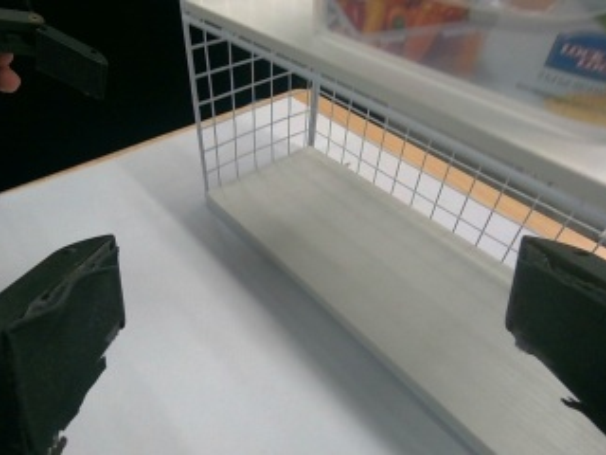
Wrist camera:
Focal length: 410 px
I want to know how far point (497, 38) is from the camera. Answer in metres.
about 0.178 m
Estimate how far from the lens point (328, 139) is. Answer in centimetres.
about 49.5 cm
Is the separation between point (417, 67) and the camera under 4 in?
no
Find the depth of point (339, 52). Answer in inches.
about 9.3 in
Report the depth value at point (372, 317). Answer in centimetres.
about 33.1 cm
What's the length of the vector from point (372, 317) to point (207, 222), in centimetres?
about 19.5 cm
